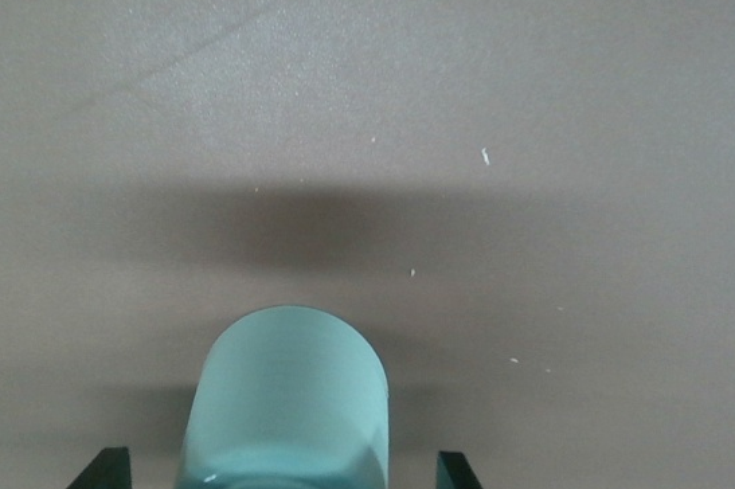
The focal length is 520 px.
**Question:** How far is the mint cup at pixel (278,448) from my fingertips in cm? Just the number.
**Answer:** 5

